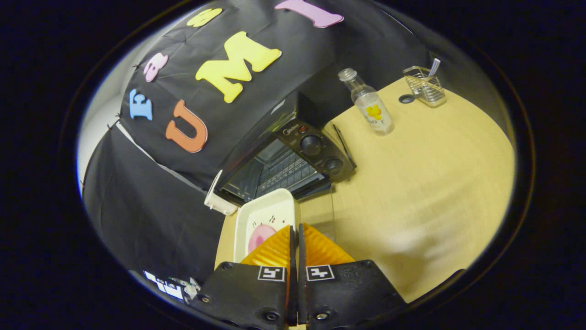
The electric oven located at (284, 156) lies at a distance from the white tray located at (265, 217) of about 31.9 cm.
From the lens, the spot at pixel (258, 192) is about 47.4 cm away.
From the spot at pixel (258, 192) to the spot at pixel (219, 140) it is 44.4 cm.
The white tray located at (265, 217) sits 20.3 cm from the camera.
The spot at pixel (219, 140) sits 70.4 cm from the camera.
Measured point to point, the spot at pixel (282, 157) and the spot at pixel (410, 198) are 40.2 cm apart.
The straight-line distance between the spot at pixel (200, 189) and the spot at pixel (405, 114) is 118.9 cm.
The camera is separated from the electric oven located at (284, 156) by 49.6 cm.
